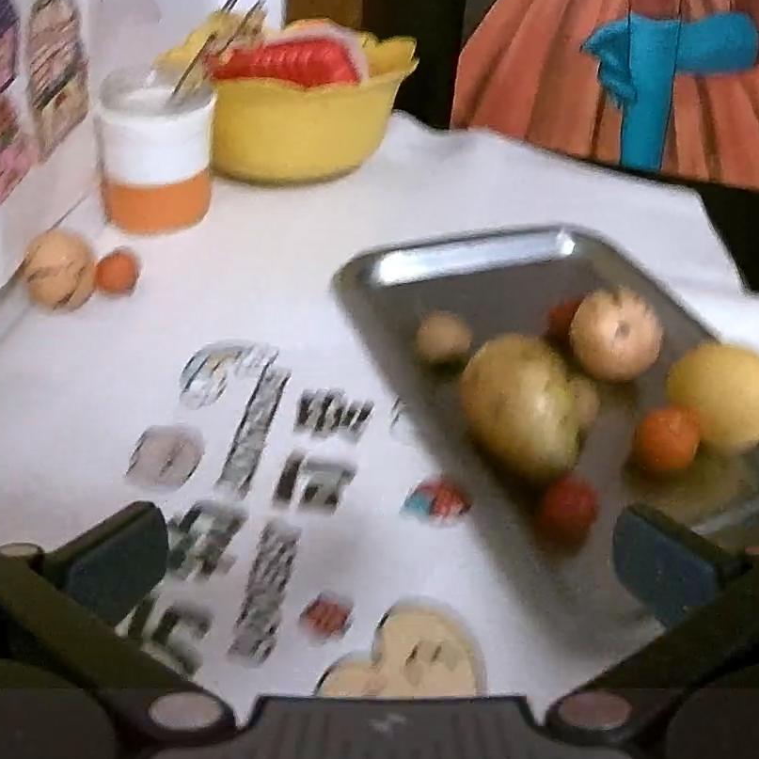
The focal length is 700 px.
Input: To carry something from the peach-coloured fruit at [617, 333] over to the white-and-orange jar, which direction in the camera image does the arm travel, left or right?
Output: Left.
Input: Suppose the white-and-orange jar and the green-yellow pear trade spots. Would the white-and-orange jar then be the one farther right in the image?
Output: Yes.
